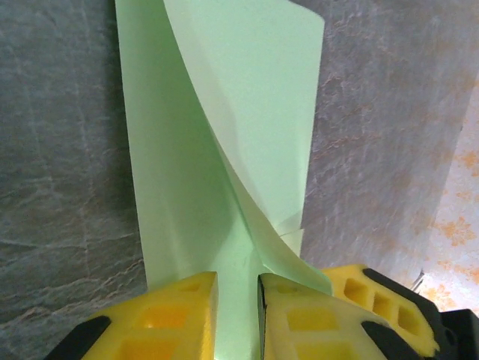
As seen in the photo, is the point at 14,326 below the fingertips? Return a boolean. True
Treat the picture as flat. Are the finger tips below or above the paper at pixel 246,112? Below
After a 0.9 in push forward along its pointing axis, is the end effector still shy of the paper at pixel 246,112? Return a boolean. True
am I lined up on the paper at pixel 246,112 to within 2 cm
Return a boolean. False
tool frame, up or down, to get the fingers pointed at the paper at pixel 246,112 Up
